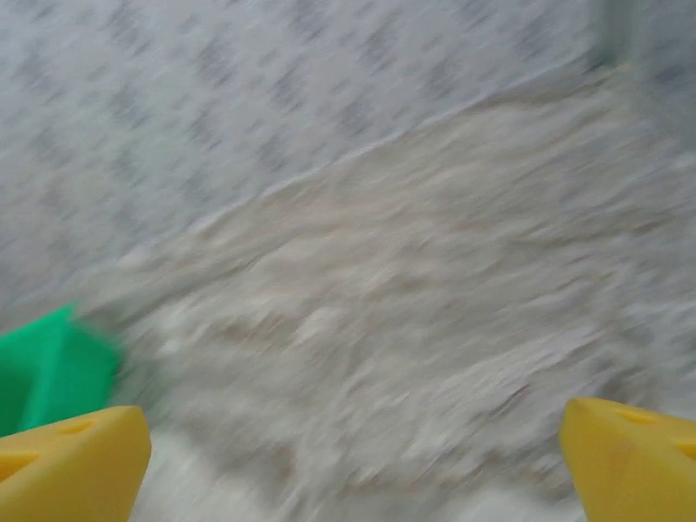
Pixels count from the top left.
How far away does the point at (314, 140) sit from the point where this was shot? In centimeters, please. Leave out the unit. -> 55.2
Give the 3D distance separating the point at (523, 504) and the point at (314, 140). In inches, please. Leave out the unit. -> 17.8
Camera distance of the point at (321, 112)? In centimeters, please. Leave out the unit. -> 52.5
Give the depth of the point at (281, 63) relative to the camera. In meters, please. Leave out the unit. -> 0.477
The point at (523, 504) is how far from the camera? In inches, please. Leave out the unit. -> 9.8
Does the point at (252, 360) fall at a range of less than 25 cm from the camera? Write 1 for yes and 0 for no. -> 0
